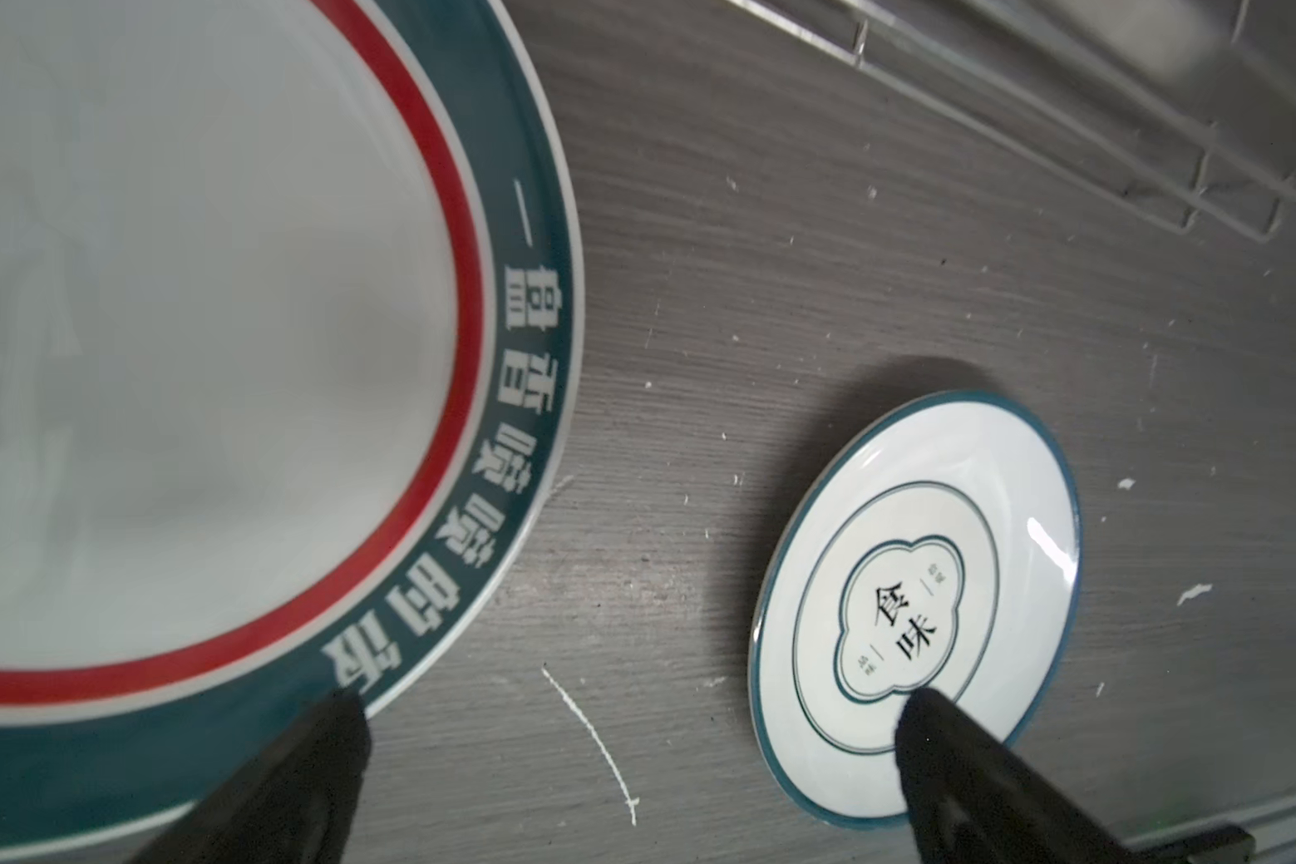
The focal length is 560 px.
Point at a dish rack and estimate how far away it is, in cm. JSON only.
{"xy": [1095, 27], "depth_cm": 24.1}
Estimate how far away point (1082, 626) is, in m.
0.31
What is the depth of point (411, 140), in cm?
12.9
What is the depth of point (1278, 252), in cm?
31.9
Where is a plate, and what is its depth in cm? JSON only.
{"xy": [928, 555], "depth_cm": 24.8}
